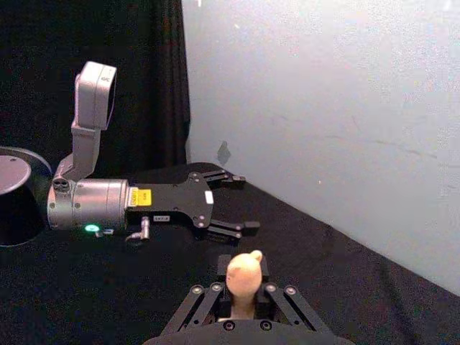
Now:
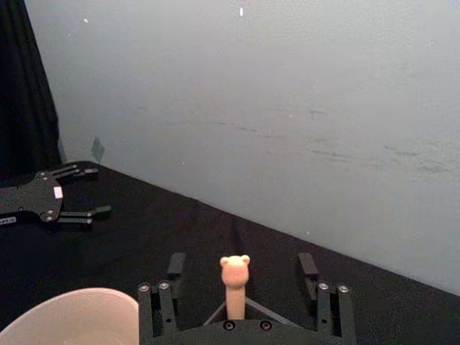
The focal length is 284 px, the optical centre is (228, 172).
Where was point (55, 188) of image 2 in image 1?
[206, 192]
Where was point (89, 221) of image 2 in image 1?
[238, 235]
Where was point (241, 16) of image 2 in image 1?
[447, 10]
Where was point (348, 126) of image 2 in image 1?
out of view
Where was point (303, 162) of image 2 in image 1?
out of view
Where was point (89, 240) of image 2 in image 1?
[217, 248]
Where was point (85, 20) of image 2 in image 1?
[236, 26]
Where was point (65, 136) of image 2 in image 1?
[193, 136]
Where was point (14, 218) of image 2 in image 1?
[168, 217]
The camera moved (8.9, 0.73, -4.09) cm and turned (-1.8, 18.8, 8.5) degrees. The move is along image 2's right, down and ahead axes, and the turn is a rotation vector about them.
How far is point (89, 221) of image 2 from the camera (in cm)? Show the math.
In image 1: (238, 235)
Lens distortion: small
Corrected for the turn = (238, 235) rotated by (1.8, -18.8, -8.5) degrees = (152, 233)
Shift in x = 152 - 89 = 63 px
Pixels from centre = 152 - 228 = -76 px
Depth = (focal length · move right - pixels from centre · move ahead) / shift = (284 · 8.9 - (-76) · (-4.09)) / 63 = (2527.6 - 310.84) / 63 = 2216.76 / 63 = 35.2 cm
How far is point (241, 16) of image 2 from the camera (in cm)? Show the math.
In image 1: (447, 10)
Lens distortion: small
Corrected for the turn = (447, 10) rotated by (1.8, -18.8, -8.5) degrees = (306, 4)
Shift in x = 306 - 241 = 65 px
Pixels from centre = 306 - 228 = 78 px
Depth = (focal length · move right - pixels from centre · move ahead) / shift = (284 · 8.9 - 78 · (-4.09)) / 65 = (2527.6 - (-319.02)) / 65 = 2846.62 / 65 = 43.8 cm
